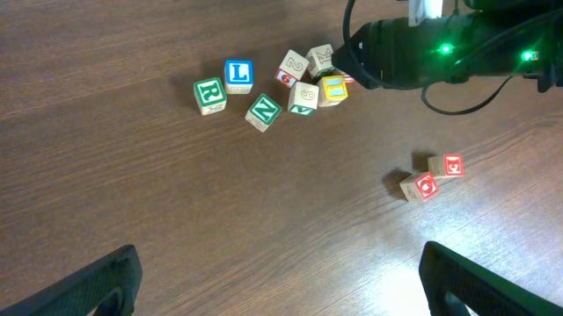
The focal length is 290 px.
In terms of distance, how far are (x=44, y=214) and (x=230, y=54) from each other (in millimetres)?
272

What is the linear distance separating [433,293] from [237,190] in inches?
10.73

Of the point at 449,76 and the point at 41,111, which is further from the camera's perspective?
the point at 41,111

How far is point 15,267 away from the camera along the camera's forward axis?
0.275 metres

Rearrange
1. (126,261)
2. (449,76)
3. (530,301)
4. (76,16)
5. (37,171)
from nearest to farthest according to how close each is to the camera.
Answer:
1. (530,301)
2. (126,261)
3. (449,76)
4. (37,171)
5. (76,16)

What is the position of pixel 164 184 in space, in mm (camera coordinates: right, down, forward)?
(-132, 29, 322)

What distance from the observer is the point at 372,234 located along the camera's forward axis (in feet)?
1.235

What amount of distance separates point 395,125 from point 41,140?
43.5cm

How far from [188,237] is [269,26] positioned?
29.1 cm

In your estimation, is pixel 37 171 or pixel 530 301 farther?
pixel 37 171

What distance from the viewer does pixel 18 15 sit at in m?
0.311

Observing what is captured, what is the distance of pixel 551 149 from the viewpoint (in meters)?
0.488

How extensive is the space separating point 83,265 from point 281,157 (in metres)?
0.243

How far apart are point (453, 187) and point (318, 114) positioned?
233 millimetres

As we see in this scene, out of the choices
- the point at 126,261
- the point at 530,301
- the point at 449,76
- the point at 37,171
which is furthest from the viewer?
the point at 37,171

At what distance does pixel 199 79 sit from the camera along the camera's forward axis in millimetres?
352

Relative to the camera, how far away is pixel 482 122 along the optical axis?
1.503ft

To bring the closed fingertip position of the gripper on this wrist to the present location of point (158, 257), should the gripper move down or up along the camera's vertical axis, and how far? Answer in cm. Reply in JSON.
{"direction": "down", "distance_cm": 7.4}

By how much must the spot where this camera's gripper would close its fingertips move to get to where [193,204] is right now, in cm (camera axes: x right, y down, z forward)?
(-10.0, 1.9, 23.1)

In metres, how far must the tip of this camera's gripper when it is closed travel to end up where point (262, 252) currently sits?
0.255

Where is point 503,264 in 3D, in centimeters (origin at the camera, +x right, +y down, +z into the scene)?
(33.2, 15.9, 42.3)

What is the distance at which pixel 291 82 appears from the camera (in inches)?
14.37

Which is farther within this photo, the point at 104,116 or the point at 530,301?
the point at 104,116

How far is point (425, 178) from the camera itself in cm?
37.5

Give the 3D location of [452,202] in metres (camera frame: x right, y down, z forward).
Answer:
(0.251, 0.064, 0.418)

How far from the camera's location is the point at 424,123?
428mm

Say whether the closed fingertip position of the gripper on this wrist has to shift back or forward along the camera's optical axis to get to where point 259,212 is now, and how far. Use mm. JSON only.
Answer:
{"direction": "forward", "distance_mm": 248}
